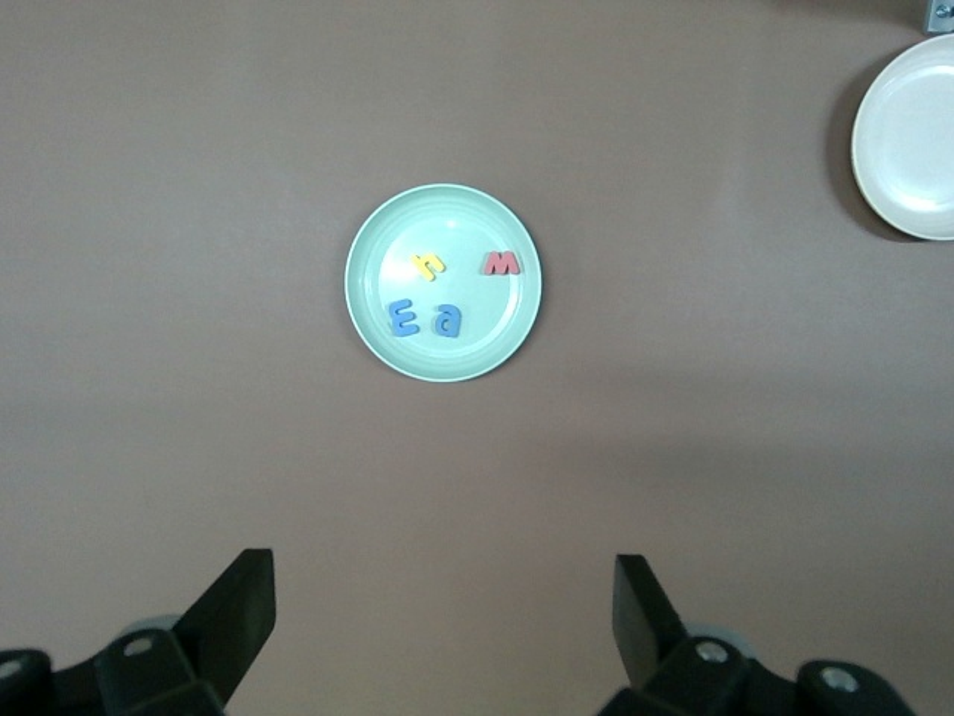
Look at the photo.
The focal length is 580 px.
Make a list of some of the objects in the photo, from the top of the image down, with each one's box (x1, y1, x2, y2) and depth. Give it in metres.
1. white plate: [851, 36, 954, 240]; 0.593 m
2. mint green plate: [344, 183, 541, 382]; 0.607 m
3. red letter m: [483, 251, 520, 274]; 0.599 m
4. yellow letter: [410, 252, 446, 282]; 0.601 m
5. blue letter: [389, 298, 419, 337]; 0.608 m
6. blue letter: [435, 304, 462, 337]; 0.608 m

